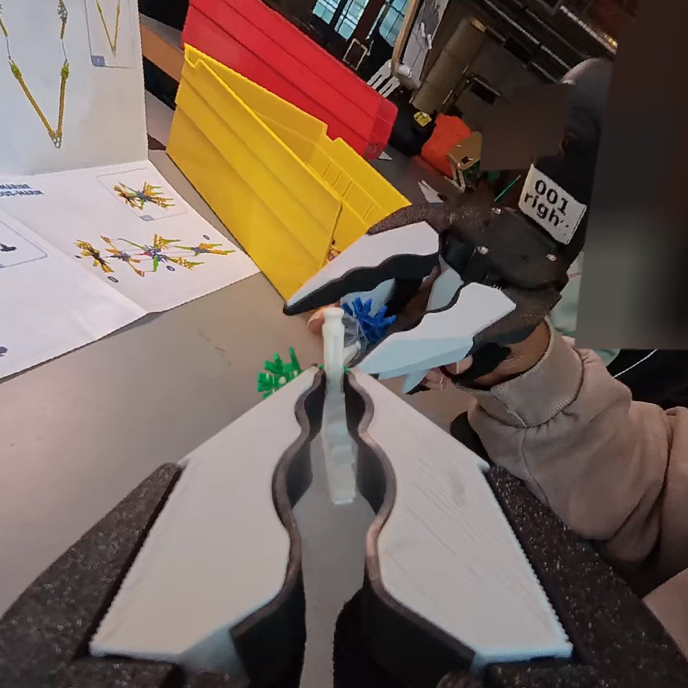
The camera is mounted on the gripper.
Query: Give me the range from the camera to the white rod near x=334, y=446.
[A] 66mm
[B] 144mm
Result: [B] 144mm
Query: How far away does the spot at x=38, y=630 sit from the point where this was shot?
[A] 60mm
[B] 32mm
[C] 17mm
Result: [A] 60mm
Query: What is the Euclidean distance between the spot at x=345, y=226 and the white rod near x=334, y=446?
[A] 880mm
[B] 542mm
Result: [B] 542mm
Query: What is the true 3D distance from the spot at x=106, y=676 to the spot at x=38, y=630 (mm)?
Result: 13mm
Query: please estimate depth for the spot at x=38, y=488
[A] 186mm
[B] 91mm
Result: [A] 186mm
Query: Distance, the spot at x=144, y=415 to the spot at x=38, y=488?
[A] 122mm
[B] 39mm
[C] 215mm
[D] 69mm
Result: [D] 69mm
Query: For the spot at x=144, y=415 and the spot at x=20, y=516, which is farther from the camera?
[A] the spot at x=20, y=516
[B] the spot at x=144, y=415
Result: [B] the spot at x=144, y=415
